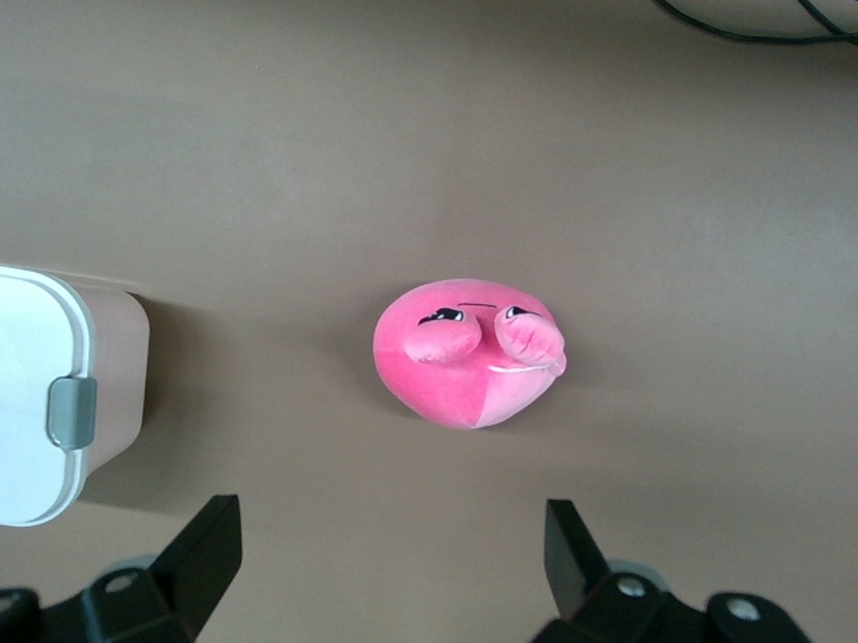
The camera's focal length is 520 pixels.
to reach the lid at pixel (46, 322) do the jaws go right? Reply YES or NO. Answer: NO.
To point the jaws dead-on at the toy at pixel (465, 348), how much should they move horizontally and vertically in the gripper's frame? Answer: You'd go 3.9 cm right and 1.2 cm up.
Would moving the gripper 30 cm in its pointing direction leave it still before the toy at pixel (465, 348)? Reply YES or NO. Answer: NO.
What distance along the pointing axis separates the jaws from the lid at pixel (46, 322)? Answer: About 28.9 cm, forward only.
